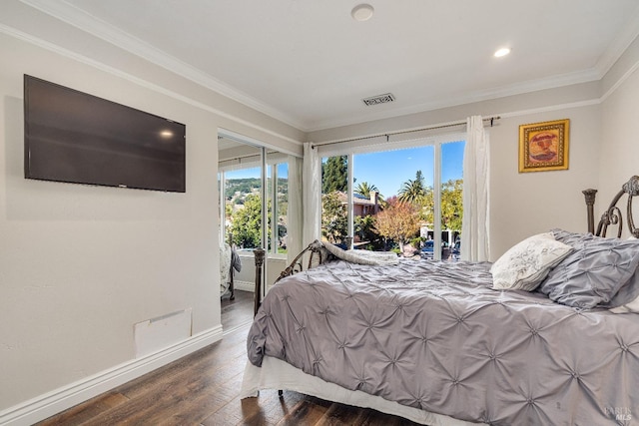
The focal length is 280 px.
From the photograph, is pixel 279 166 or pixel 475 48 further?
pixel 279 166

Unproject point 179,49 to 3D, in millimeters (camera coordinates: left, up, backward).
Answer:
(1159, 1353, -2350)

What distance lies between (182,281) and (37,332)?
980 mm

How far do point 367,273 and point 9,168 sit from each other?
2.34 meters

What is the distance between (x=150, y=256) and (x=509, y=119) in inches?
150

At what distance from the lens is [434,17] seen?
1.98 m

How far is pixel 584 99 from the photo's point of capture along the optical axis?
9.15 ft

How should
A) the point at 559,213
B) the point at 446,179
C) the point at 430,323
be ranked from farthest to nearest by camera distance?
the point at 446,179 > the point at 559,213 > the point at 430,323

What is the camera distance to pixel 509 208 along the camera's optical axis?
10.2 feet

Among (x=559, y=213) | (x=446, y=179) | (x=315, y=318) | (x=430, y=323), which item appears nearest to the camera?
(x=430, y=323)

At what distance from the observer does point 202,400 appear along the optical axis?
1.90 metres

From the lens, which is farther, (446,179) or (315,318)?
(446,179)

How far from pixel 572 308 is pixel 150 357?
2.83 metres

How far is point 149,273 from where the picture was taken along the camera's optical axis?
234 centimetres

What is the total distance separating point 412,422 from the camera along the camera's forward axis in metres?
1.66

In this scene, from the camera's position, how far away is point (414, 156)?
3771mm

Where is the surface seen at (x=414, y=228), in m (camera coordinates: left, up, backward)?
(-1.26, -0.21, -3.75)

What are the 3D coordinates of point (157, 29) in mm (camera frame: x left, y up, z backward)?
(1197, 1355, -2098)

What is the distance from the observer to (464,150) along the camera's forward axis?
324cm

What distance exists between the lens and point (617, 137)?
2.41 metres

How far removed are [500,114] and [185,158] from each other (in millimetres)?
3308

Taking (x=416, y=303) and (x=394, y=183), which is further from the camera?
(x=394, y=183)

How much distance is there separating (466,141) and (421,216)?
3.43 ft
